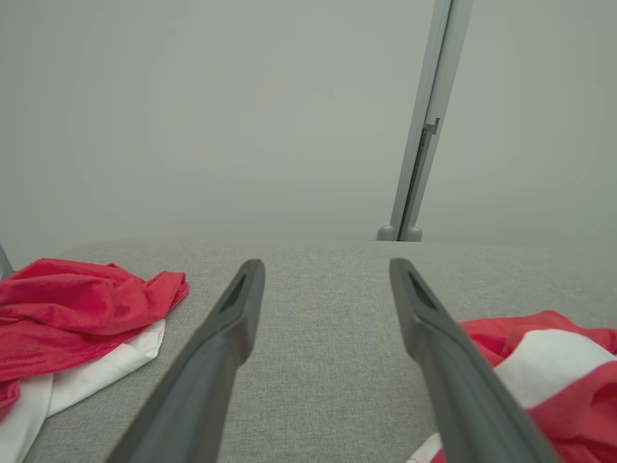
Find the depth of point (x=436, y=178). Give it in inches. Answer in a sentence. In this image, the depth of point (x=436, y=178) is roughly 28.9 in.
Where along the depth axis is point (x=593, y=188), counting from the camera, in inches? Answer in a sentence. The z-distance from the camera to point (x=593, y=188) is 29.0 in.
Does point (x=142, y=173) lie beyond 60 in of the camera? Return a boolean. false
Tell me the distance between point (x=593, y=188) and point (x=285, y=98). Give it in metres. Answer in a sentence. The Euclidean distance from point (x=593, y=188) to point (x=285, y=98) measures 0.796 m.
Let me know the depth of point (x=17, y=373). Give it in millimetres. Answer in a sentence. From where the picture was taken, point (x=17, y=373) is about 201 mm away.
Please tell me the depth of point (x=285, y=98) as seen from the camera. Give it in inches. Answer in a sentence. Along the camera's viewing axis, point (x=285, y=98) is 25.7 in out.
